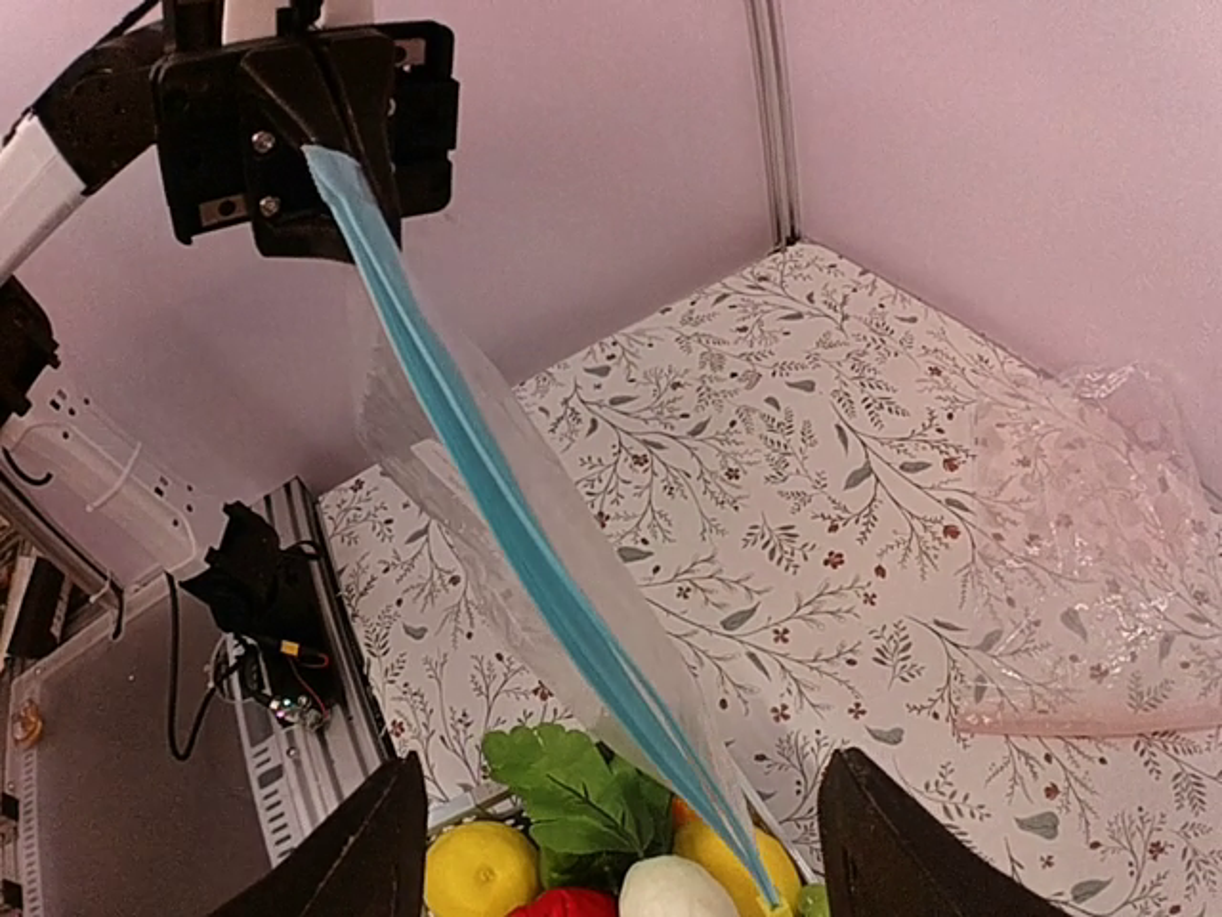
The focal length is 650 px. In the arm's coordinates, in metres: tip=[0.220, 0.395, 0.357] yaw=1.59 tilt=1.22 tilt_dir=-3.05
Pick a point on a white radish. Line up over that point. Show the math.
White radish: at (663, 887)
Going straight down, the gripper lands at: (719, 894)
Gap right in the picture ≈ -0.024 m
Gap up in the picture ≈ 0.004 m
Picture right, in the arm's axes = (cos(yaw), sin(yaw)) = (cos(1.59), sin(1.59)) = (-0.019, 1.000)
Picture up, in the arm's axes = (-sin(yaw), cos(yaw)) = (-1.000, -0.019)
Move = gap right × picture right + gap up × picture up = -0.024 × (-0.019, 1.000) + 0.004 × (-1.000, -0.019) = (-0.004, -0.024) m
New position = tip + move = (0.220, 0.395) + (-0.004, -0.024) = (0.216, 0.371) m
Distance to move = √((-0.004)² + (-0.024)²) = 0.024 m
Lined up to begin with (within 0.02 m)? 0.024 ≥ 0.02, so no
